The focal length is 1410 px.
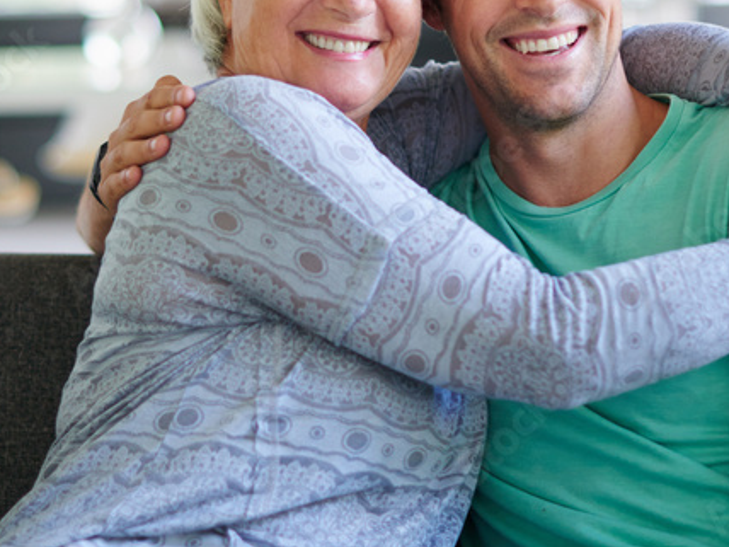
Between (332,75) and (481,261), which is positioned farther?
(332,75)

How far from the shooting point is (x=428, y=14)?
1.48 metres

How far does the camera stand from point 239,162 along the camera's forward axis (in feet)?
3.94

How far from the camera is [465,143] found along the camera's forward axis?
1.55m

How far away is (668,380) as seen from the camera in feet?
4.42

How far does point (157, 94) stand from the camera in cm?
132

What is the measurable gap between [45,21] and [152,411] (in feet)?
20.3

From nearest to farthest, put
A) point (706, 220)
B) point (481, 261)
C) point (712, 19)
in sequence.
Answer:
point (481, 261) → point (706, 220) → point (712, 19)

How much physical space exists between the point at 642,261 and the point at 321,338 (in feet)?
0.93

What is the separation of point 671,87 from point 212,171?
0.54 m

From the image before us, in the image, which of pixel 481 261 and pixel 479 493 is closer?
pixel 481 261

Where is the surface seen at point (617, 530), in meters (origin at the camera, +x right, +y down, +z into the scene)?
(0.23, 0.24, 1.33)

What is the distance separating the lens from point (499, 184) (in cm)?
148

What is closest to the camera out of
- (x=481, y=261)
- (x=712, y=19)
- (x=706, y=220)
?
(x=481, y=261)

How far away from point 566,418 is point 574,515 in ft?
0.30

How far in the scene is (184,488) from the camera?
120 centimetres

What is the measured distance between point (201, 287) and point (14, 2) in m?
6.77

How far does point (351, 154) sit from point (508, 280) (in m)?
0.17

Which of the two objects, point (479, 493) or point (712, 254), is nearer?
point (712, 254)

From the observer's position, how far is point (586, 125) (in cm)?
143

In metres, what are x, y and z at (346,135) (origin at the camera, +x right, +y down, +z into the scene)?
(-0.02, -0.12, 1.21)

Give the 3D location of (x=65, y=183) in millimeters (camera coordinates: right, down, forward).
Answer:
(-1541, -465, 7231)

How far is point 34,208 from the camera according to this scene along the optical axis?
277 inches
